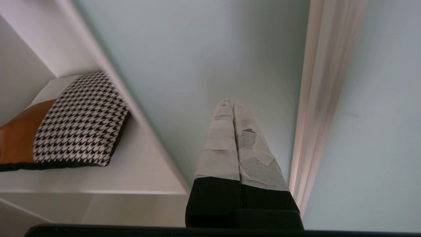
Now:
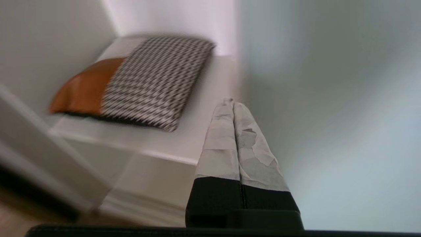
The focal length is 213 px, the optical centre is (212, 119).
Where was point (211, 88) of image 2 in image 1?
hidden
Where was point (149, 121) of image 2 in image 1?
[83, 160]
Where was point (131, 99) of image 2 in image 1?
[62, 141]
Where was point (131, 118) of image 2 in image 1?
[66, 159]
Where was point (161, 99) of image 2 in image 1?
[92, 136]
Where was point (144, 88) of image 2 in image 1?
[74, 127]
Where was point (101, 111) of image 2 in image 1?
[34, 158]
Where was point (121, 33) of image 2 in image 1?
[56, 74]
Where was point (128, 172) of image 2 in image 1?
[90, 213]
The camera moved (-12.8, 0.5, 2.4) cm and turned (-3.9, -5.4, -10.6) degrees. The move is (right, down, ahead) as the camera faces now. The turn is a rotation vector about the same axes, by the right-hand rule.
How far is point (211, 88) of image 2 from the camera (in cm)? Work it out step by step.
Match in image 1: hidden, so can't triangulate
Depth by eye ≈ 70.9 cm
